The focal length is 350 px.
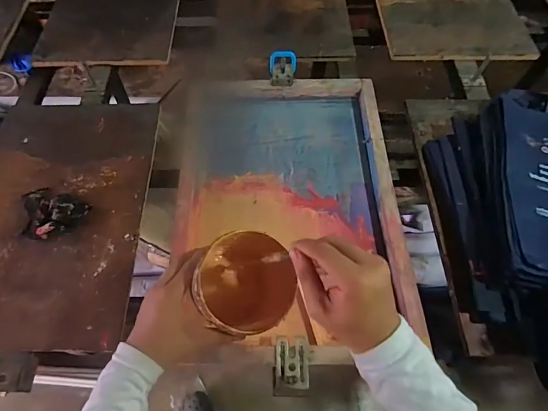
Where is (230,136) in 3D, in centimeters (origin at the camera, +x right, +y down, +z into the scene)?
(-10.8, -16.6, 85.0)

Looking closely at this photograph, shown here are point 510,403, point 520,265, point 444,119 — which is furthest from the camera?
point 510,403

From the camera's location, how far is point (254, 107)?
898mm

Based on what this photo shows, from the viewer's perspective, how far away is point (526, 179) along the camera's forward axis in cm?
75.2

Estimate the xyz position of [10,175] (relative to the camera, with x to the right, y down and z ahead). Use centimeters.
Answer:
(-61.3, -7.0, 77.7)

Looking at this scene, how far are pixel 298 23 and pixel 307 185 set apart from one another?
60.2 cm

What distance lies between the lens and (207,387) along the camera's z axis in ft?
4.614

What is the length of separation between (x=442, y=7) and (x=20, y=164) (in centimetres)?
127.0

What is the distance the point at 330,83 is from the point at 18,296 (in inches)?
33.64

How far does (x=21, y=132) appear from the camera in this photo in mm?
876

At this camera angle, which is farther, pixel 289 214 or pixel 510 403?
pixel 510 403

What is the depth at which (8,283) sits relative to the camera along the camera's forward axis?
2.204 feet

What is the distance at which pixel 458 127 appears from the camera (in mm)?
828

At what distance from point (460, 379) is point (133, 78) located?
2.394 m

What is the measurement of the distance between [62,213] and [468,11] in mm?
1242

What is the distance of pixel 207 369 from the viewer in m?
1.420

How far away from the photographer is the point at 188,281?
42.6 centimetres

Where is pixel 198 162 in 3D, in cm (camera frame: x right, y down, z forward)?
(-17.4, -9.5, 78.9)

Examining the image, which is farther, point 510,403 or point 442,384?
point 510,403

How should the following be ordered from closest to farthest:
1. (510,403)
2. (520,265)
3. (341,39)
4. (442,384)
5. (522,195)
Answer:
(442,384)
(520,265)
(522,195)
(341,39)
(510,403)

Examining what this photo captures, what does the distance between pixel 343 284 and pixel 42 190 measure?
74.5 cm

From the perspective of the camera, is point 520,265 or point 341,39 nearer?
point 520,265

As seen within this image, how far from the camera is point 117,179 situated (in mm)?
785
